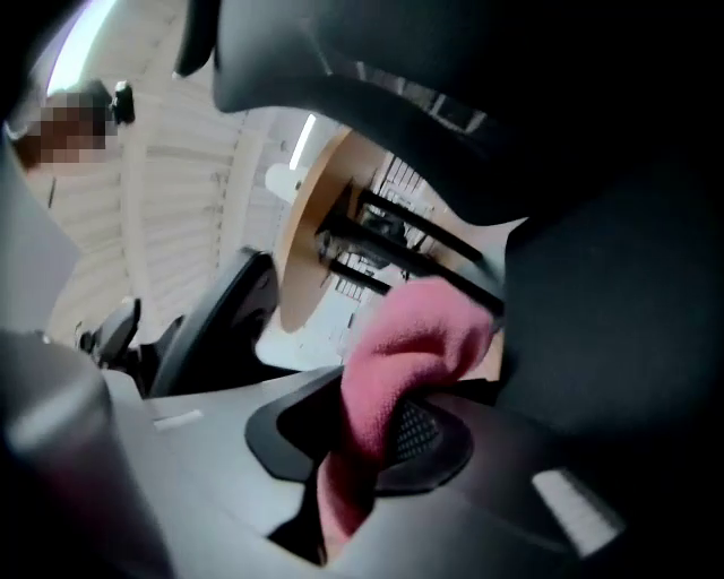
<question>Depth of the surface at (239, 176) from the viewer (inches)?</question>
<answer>73.3 in.</answer>
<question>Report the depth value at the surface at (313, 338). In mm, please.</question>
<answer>4395 mm.</answer>
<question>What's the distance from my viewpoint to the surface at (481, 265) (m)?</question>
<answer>0.780 m.</answer>
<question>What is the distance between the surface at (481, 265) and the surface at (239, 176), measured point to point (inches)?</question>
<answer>117.4 in.</answer>
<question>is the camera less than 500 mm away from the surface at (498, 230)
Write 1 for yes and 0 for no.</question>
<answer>0</answer>
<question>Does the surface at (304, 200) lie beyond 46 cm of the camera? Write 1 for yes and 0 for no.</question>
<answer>0</answer>
